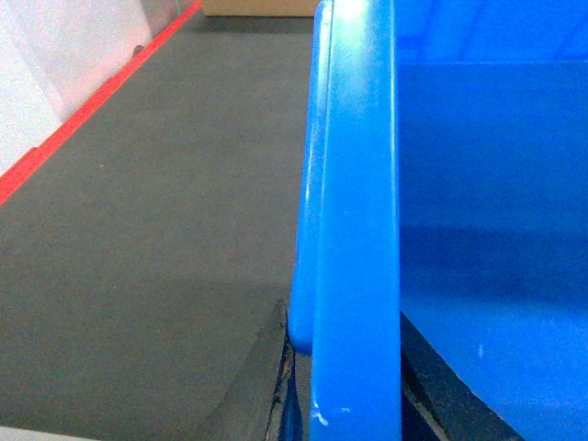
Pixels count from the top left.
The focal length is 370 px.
Can you estimate how far the spot at (224, 255) is from the red strip near (95, 97)?

0.563m.

Tell me which of the spot at (84, 327) and the red strip near (95, 97) sits nearer to the lens.

The spot at (84, 327).

Order the spot at (345, 377) and the spot at (224, 255) by distance to the camera: which is closest?

The spot at (345, 377).

How far is the spot at (507, 145) from me, looking through this camera?

0.255m.

Work out how far the spot at (374, 359) is from the camera's viewpoint.

0.062m.

whats closer to the camera the spot at (516, 292) or the spot at (277, 378)

The spot at (277, 378).

